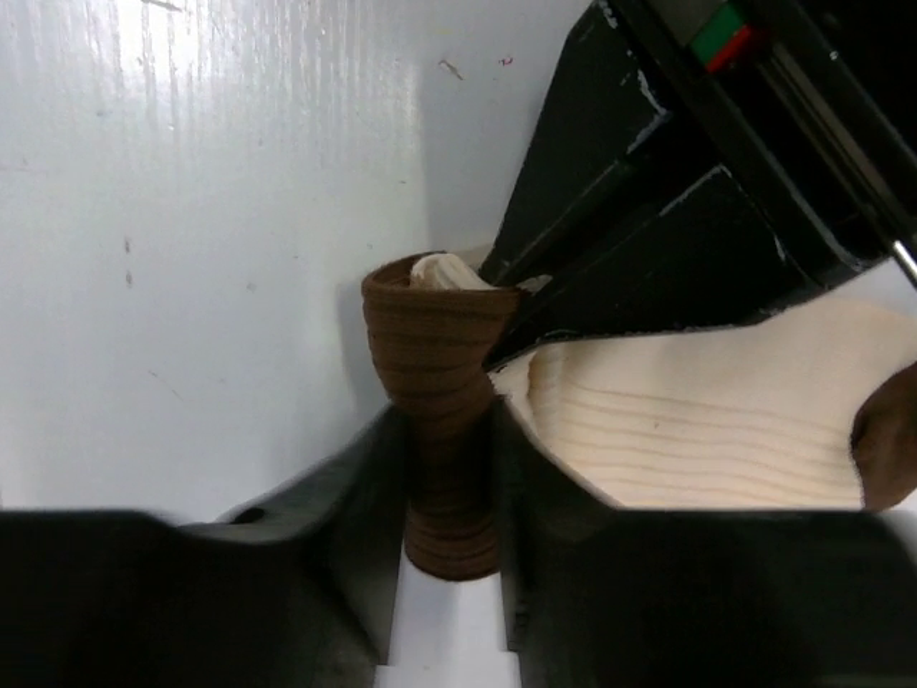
Operator: Tapping the ribbed cream fabric sock at [727, 419] on its left side as the camera sees it: will that move the ribbed cream fabric sock at [727, 419] away from the brown cuff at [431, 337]?
[A] no [B] yes
Robot: B
Operator: Approaching the ribbed cream fabric sock at [727, 419] to sweep it over to the brown cuff: come at it from the right or left, in camera terms?
[A] left [B] right
Robot: B
